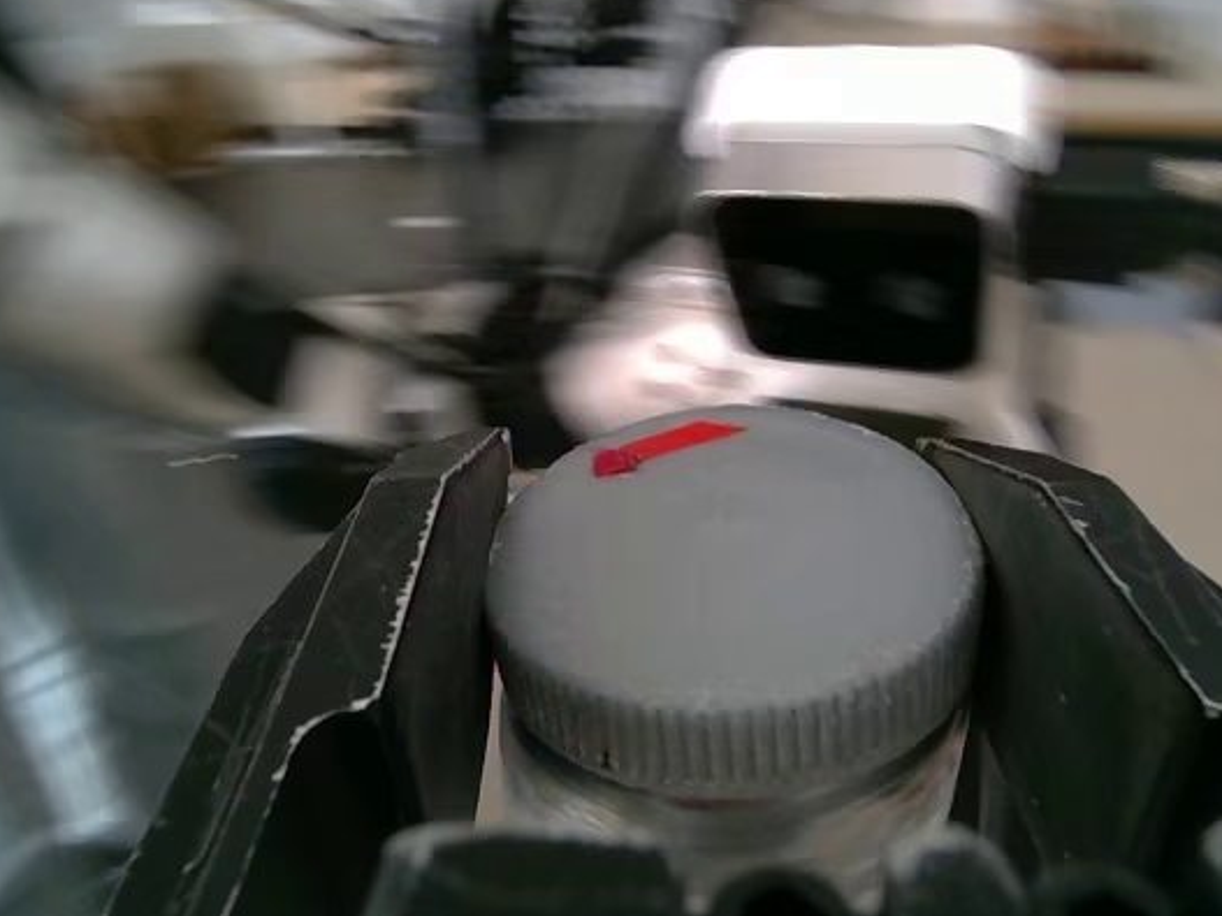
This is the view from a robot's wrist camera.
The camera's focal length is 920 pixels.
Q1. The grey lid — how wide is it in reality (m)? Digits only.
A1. 0.042

